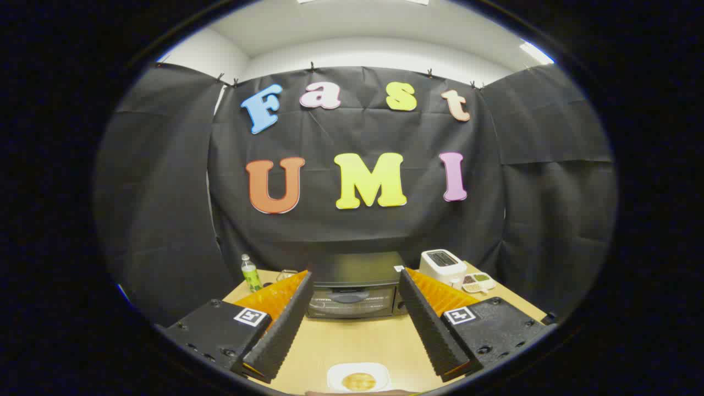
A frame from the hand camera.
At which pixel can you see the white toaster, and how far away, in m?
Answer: (x=443, y=264), 0.548 metres
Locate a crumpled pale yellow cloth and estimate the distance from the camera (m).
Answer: No crumpled pale yellow cloth in view.
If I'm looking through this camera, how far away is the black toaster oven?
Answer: 0.421 metres.
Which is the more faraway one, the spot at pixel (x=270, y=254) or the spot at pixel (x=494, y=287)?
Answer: The spot at pixel (x=270, y=254).
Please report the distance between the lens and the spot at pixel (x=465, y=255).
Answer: 0.896 metres.
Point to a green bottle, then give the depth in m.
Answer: (x=251, y=273), 0.540 metres
